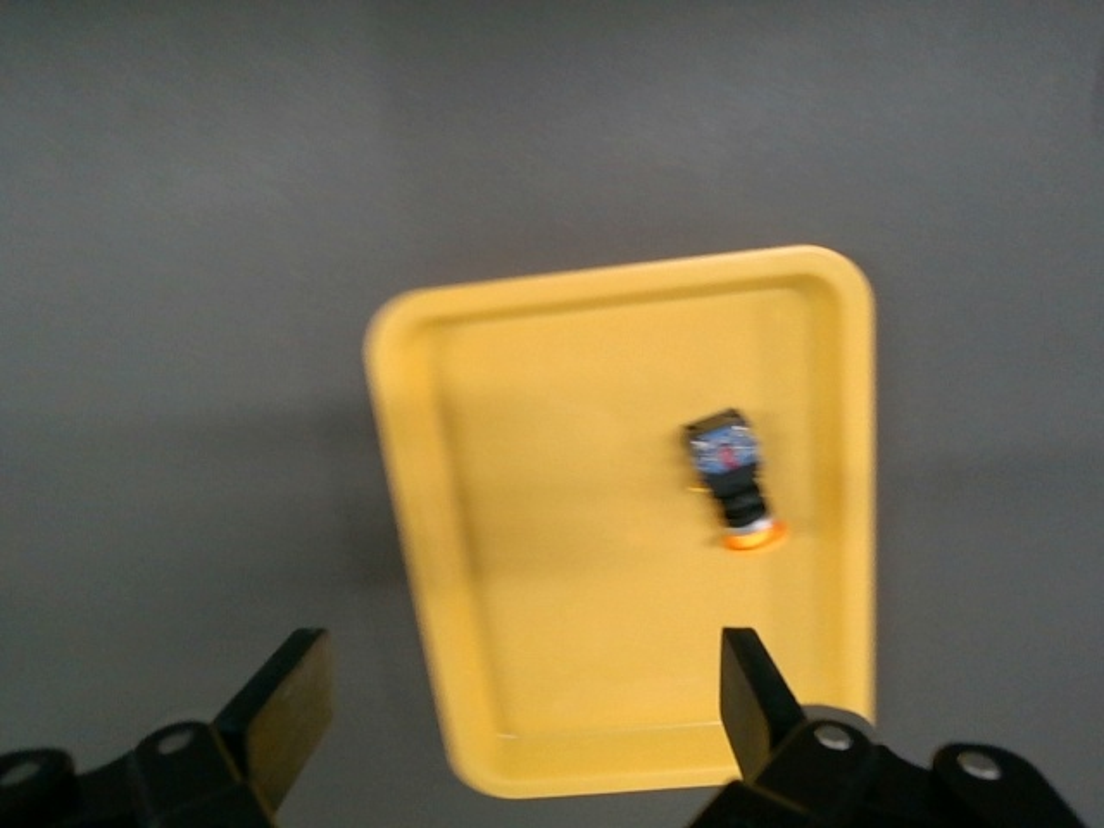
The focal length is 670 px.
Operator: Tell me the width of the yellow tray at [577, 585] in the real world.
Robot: About 26.7 centimetres
